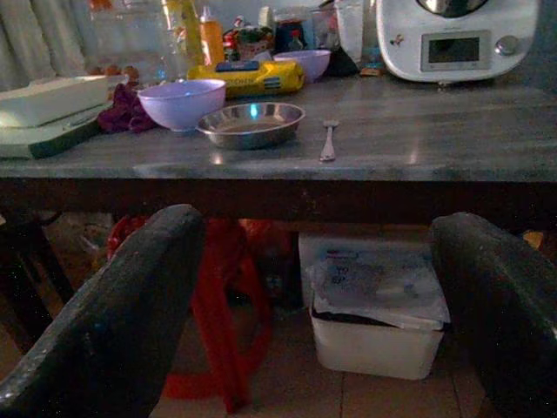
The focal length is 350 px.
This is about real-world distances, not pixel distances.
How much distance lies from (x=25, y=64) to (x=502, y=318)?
4.574ft

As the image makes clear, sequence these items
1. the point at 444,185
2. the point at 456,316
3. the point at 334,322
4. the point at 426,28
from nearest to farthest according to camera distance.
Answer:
the point at 456,316 → the point at 444,185 → the point at 426,28 → the point at 334,322

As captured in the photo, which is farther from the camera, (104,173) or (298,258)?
(298,258)

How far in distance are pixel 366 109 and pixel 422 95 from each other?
5.08 inches

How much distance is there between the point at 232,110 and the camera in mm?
541

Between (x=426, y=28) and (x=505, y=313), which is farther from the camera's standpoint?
(x=426, y=28)

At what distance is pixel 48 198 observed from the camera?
499mm

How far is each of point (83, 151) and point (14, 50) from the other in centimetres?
87.5

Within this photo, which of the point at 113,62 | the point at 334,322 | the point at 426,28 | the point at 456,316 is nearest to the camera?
the point at 456,316

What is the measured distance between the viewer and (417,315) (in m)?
0.754

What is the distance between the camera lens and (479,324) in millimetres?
77

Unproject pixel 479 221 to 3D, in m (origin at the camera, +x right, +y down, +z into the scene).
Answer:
(0.051, 0.005, 0.088)

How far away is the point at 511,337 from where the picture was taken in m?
0.066

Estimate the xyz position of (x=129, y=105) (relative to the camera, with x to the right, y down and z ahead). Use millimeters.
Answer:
(-263, -171, 615)

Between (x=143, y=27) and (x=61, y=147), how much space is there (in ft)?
2.005

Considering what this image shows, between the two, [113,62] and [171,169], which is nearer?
[171,169]

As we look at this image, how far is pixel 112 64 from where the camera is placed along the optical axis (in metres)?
1.027

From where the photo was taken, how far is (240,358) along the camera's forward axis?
0.863 meters

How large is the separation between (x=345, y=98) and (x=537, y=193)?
376 mm

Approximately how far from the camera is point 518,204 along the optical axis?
366 mm

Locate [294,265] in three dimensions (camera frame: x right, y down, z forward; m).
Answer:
(0.049, 0.190, 1.088)

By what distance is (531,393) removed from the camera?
6.3 cm

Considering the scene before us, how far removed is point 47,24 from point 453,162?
47.21 inches
